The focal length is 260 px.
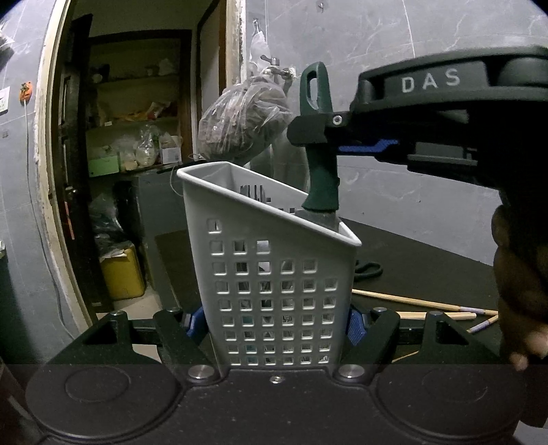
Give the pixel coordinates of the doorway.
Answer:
[51,170]

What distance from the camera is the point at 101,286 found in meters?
1.34

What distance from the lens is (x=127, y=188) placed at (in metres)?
1.52

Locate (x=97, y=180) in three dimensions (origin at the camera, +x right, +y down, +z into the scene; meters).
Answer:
(-1.345, -0.414, 1.529)

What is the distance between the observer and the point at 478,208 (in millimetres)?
365

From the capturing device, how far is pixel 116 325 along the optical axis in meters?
0.08

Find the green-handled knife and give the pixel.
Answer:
[318,164]

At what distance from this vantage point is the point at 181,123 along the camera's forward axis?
1728 mm

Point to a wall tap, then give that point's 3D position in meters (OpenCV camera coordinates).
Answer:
(274,70), at (-0.008, -0.527, 0.687)

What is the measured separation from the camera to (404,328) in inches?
3.69

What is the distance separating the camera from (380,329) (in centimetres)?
8.4

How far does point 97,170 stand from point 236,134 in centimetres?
148.9

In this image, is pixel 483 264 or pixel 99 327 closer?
pixel 99 327

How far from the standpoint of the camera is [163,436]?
33 millimetres

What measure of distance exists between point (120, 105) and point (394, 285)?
209.8 cm

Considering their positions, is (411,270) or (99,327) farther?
(411,270)

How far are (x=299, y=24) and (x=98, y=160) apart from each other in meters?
1.61

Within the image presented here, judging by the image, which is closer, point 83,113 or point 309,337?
point 309,337

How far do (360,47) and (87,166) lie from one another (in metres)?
1.82

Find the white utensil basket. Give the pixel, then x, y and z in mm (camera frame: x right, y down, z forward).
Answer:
(270, 274), at (-3, 16, 103)

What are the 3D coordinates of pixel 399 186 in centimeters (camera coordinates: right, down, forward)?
(27.5, -11.1, 51.7)
